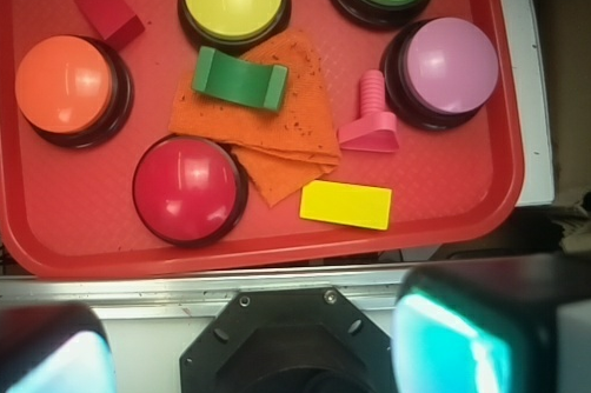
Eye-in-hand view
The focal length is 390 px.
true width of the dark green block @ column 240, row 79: 3 centimeters
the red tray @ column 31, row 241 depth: 29 centimeters
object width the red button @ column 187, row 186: 8 centimeters
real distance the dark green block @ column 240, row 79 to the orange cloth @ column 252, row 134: 4 centimeters
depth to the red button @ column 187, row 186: 27 centimeters
